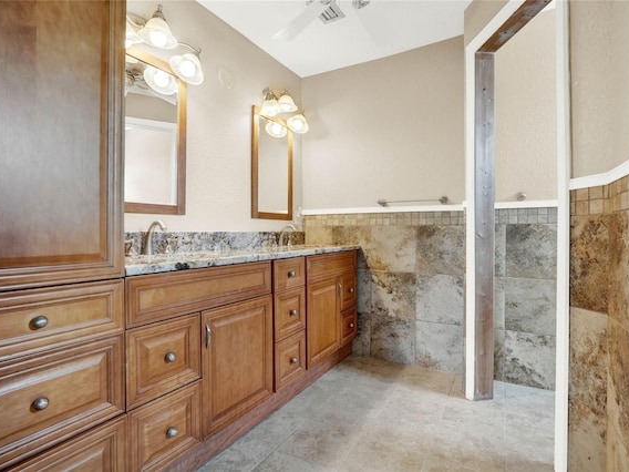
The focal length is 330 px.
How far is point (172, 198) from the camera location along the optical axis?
1.97 meters

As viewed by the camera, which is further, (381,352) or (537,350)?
(381,352)

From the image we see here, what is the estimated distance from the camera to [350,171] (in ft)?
9.76

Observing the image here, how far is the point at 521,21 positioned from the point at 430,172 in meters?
1.10

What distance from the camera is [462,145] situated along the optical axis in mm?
2553

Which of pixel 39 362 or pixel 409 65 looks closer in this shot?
pixel 39 362

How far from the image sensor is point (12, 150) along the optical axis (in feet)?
2.84

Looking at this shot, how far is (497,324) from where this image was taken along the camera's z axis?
2.43m

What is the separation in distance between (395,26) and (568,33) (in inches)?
52.8

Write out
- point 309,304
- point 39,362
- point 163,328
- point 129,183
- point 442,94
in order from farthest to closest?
point 442,94
point 309,304
point 129,183
point 163,328
point 39,362

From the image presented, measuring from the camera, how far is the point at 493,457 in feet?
5.28

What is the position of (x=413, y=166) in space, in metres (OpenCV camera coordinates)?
(0.82, -0.58, 2.73)

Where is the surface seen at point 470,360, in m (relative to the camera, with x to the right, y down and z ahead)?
(1.02, 0.82, 2.17)

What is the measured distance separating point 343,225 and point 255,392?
168 centimetres

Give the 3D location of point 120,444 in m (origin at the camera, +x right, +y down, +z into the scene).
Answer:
(-0.67, 0.71, 1.09)

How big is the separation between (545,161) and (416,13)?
1.34 metres

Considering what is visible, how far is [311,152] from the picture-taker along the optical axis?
3.14 metres

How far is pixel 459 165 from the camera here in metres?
2.57

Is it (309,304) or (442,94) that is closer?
(309,304)

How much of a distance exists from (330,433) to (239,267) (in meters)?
1.03

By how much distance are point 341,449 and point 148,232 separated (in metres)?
1.51

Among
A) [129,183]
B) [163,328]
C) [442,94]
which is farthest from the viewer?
[442,94]

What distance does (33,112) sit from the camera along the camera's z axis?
91 cm
